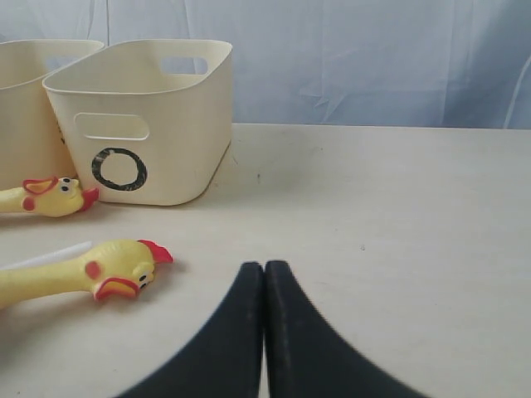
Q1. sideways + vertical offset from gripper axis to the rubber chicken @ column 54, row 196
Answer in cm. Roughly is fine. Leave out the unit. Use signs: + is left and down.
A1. [+22, +10]

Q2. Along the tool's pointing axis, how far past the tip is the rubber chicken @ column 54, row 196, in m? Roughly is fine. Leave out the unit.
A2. 0.32

